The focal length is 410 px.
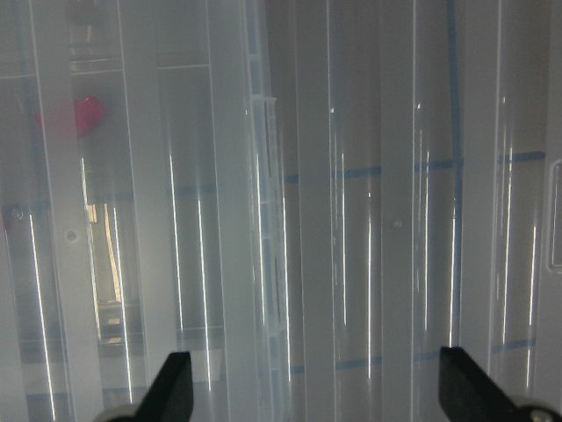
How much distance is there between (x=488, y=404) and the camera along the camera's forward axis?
111 millimetres

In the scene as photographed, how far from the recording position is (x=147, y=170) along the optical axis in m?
0.30

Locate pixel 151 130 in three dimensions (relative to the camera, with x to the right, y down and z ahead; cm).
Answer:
(-9.8, -5.6, 29.5)

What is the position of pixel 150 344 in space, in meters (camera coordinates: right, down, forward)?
(-0.104, 0.104, 0.312)

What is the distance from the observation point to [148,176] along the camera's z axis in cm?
29.7

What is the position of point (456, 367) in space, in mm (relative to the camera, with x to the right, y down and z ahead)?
(55, 52, 132)

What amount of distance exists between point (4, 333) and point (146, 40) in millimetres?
249

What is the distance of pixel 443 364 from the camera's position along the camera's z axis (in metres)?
0.14

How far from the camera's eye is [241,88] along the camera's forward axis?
11.58 inches

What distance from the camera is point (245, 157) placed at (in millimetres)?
300

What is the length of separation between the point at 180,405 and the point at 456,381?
89 mm

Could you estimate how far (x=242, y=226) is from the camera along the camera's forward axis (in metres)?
0.31

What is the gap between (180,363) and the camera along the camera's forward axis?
0.440 ft

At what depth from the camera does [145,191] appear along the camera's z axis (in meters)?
0.30
